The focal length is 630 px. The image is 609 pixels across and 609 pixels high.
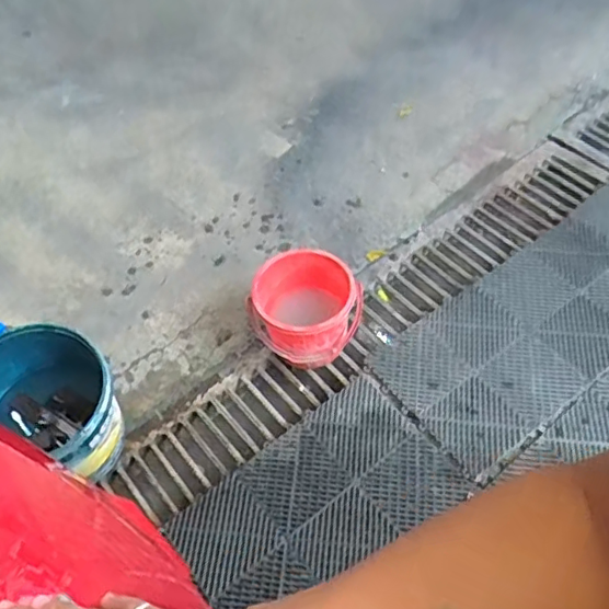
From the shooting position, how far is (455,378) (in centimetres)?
155.8

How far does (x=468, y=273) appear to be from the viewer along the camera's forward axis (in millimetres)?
1763

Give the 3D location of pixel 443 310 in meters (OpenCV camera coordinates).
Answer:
(0.376, 0.016, 1.700)

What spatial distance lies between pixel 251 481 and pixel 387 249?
803 millimetres

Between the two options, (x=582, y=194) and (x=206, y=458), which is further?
(x=582, y=194)

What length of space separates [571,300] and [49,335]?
1.33 meters

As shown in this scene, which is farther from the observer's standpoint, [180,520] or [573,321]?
[573,321]

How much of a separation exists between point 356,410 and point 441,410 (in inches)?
8.10

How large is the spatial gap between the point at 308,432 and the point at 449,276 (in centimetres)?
63.9

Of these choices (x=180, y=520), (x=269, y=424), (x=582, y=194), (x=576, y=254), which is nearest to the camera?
(x=180, y=520)

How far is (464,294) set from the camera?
5.651 ft

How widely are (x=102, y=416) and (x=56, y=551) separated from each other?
32.22 inches

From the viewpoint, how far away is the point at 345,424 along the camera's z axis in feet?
4.93

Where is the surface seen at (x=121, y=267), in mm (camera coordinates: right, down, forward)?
(-547, -109, 1866)

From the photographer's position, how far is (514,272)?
1745mm

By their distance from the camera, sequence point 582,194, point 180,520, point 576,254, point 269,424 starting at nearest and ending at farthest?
point 180,520 → point 269,424 → point 576,254 → point 582,194

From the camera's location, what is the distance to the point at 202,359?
5.437 feet

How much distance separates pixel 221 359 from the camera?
1.66 m

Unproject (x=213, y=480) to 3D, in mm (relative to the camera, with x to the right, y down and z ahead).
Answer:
(-213, 410, 1461)

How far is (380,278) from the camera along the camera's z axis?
178.8 centimetres

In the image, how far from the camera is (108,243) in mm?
1943

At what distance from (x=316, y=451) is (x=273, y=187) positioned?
91.2cm

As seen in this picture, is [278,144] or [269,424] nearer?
[269,424]
